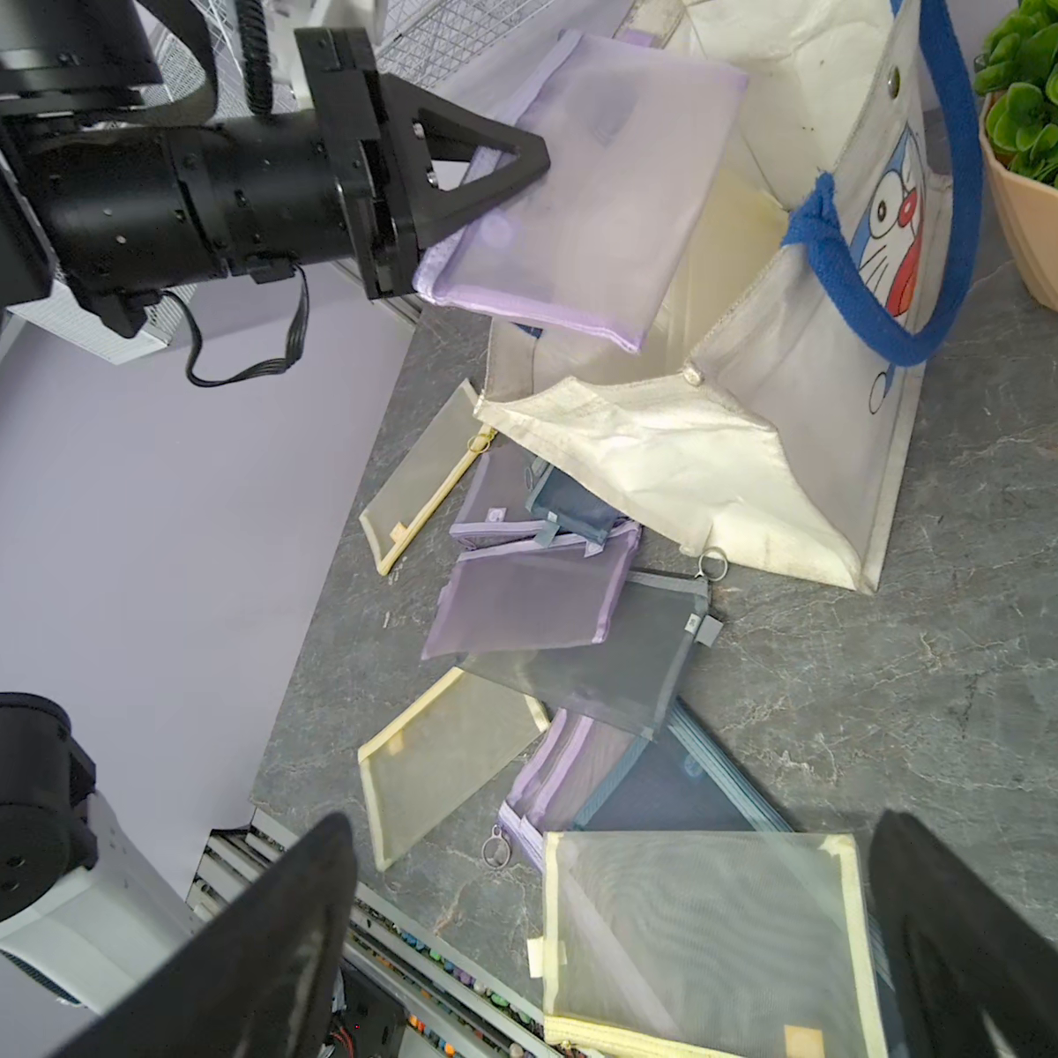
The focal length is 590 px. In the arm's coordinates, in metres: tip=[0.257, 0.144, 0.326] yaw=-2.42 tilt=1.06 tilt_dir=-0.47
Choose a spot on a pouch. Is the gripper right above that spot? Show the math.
Pouch: pixel (584, 209)
Where the gripper would land: (930, 855)
Offset right in the image ~ -0.049 m
Offset up in the image ~ 0.236 m
Image right, in the arm's axes = (cos(yaw), sin(yaw)) = (cos(-2.42), sin(-2.42)) = (-0.751, -0.661)
Image up, in the arm's axes = (-sin(yaw), cos(yaw)) = (0.661, -0.751)
Move = offset right * image right + offset up * image up = -0.049 * (-0.751, -0.661) + 0.236 * (0.661, -0.751) = (0.193, -0.145) m
Target = tip + move = (0.257, 0.144) + (0.193, -0.145) = (0.450, -0.001) m
Length of the move = sqrt(0.193**2 + (-0.145)**2) = 0.241 m
Lined up (within 0.02 m)? 0.241 >= 0.02, so no
